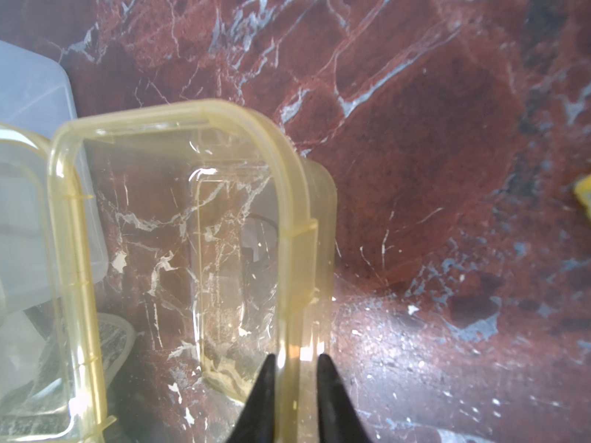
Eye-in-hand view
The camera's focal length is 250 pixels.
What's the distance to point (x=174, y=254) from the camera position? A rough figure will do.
~17 centimetres

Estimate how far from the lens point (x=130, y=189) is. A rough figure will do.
~18 centimetres

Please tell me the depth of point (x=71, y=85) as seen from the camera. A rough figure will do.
~19 centimetres

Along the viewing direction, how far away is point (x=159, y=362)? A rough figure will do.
~19 centimetres

